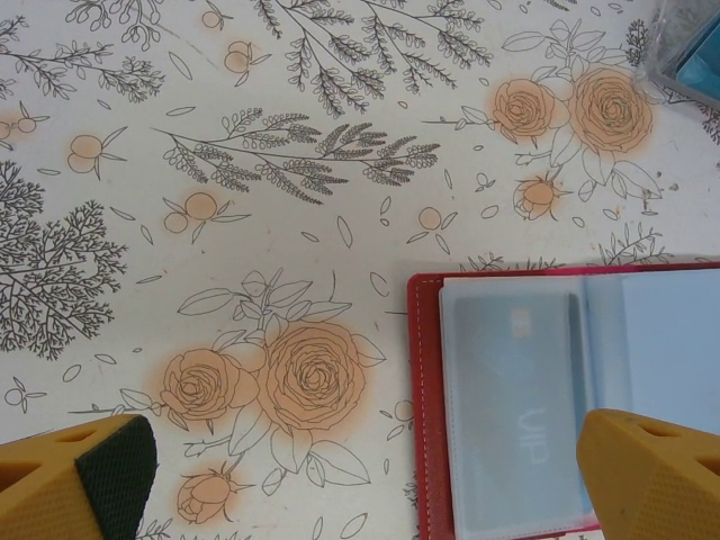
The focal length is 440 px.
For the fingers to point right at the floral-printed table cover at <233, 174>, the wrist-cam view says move up.
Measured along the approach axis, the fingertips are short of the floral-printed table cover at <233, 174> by 101mm.
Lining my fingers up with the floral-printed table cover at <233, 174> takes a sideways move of 50mm to the left.
